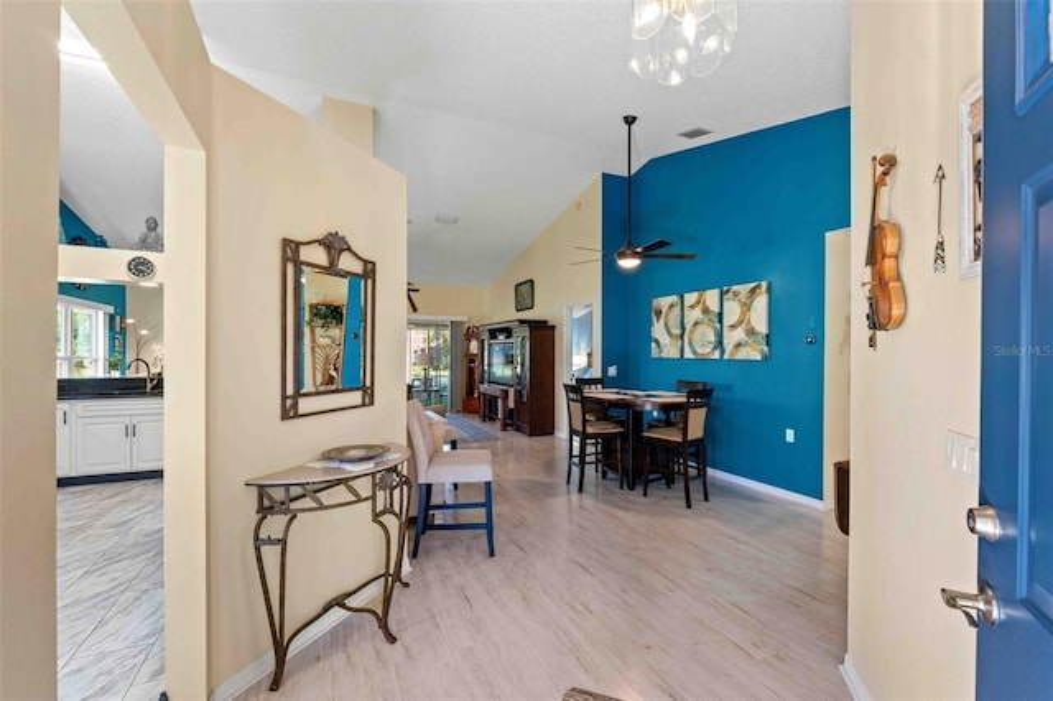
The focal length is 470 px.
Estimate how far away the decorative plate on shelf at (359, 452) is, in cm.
211.3
